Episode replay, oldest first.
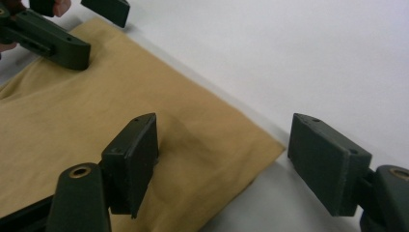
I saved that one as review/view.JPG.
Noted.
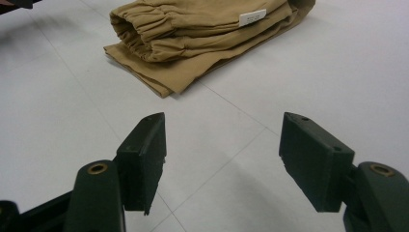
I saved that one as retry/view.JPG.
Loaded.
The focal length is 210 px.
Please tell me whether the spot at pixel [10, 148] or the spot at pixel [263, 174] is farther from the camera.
The spot at pixel [10, 148]
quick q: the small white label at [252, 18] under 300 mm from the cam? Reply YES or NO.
YES
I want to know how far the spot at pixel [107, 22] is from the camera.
Approx. 339 mm
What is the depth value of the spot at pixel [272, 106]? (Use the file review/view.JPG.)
Approx. 123 mm
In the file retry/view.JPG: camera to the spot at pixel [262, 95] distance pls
Approx. 189 mm
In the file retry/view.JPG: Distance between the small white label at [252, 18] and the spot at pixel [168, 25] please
Approx. 85 mm
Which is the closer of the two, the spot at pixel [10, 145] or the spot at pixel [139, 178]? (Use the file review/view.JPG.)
The spot at pixel [139, 178]
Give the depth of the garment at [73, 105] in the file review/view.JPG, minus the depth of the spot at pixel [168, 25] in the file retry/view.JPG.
-63 mm
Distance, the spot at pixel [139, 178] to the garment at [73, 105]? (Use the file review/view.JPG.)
Approx. 102 mm
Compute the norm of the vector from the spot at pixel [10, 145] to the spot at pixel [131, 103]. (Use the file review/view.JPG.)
Approx. 81 mm
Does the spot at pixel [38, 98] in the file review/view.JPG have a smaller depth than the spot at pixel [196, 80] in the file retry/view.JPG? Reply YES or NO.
YES
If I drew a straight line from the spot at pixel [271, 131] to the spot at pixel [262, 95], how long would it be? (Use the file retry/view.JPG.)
Approx. 39 mm
